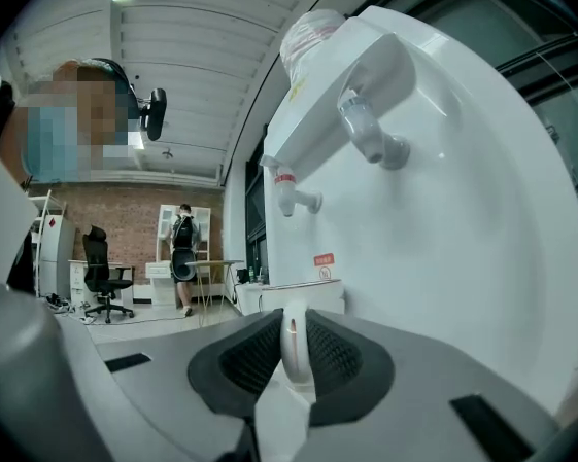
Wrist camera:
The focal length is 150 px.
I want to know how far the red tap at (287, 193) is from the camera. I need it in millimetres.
The red tap at (287, 193) sits about 173 mm away.
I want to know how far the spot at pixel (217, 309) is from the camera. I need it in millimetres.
The spot at pixel (217, 309) sits about 2284 mm away.
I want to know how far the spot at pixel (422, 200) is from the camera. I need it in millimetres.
The spot at pixel (422, 200) sits about 88 mm away.
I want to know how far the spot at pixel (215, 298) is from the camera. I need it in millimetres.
The spot at pixel (215, 298) sits about 3084 mm away.
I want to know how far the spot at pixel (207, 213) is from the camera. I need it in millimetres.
The spot at pixel (207, 213) sits about 3371 mm away.
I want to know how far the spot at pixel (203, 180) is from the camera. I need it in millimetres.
The spot at pixel (203, 180) sits about 3354 mm away.
